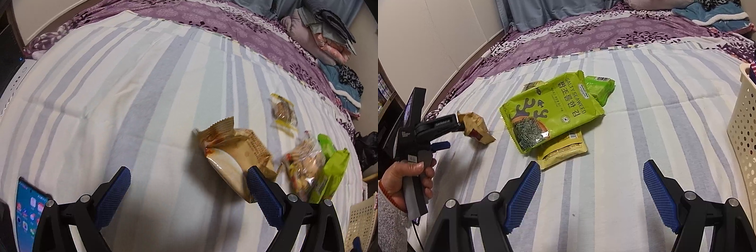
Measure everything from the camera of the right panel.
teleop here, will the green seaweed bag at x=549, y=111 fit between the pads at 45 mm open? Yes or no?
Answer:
No
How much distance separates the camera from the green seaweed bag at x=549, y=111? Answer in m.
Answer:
Somewhere near 0.239 m.
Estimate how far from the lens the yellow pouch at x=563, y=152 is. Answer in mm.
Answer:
Roughly 223 mm.
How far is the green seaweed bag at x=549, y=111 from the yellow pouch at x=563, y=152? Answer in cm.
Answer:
I'd say 6.4 cm.
